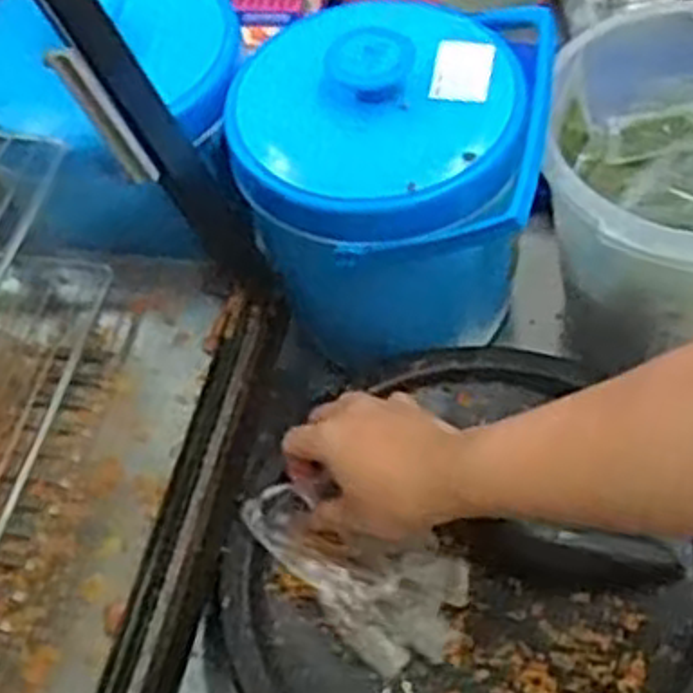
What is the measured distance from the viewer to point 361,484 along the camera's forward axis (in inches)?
28.56

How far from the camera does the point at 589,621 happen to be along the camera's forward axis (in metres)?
0.772

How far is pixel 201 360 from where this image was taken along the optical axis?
821 millimetres

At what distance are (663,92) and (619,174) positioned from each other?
9.0cm

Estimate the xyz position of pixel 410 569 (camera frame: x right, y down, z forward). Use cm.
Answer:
(4.5, 15.1, 78.4)

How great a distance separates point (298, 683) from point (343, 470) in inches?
5.76

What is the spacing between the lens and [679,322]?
0.792 m

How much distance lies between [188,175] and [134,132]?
0.201 ft

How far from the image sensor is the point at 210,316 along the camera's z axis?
0.840 m

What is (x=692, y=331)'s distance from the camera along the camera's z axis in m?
0.796

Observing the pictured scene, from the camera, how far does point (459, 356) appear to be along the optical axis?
876 millimetres

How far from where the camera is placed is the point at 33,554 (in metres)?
0.756

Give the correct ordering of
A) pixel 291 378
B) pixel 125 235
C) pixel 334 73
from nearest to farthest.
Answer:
pixel 334 73 → pixel 125 235 → pixel 291 378

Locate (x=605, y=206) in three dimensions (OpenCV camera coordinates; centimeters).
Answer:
(17.1, -9.2, 72.7)

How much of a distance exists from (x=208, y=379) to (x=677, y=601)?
35.9 centimetres

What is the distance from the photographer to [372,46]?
0.775 meters

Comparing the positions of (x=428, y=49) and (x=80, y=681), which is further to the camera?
(x=428, y=49)

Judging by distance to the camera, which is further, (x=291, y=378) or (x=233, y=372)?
(x=291, y=378)

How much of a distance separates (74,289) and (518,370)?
0.345m

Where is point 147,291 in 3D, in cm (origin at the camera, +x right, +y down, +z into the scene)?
(-14.9, -4.2, 86.7)

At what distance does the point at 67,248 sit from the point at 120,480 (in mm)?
200

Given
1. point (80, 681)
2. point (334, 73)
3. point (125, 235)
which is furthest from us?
point (125, 235)
